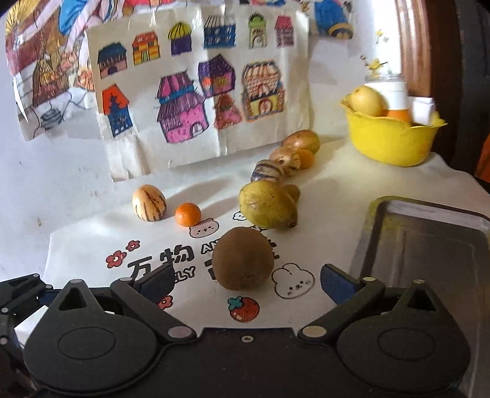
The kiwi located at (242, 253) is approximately 5.4 cm in width.
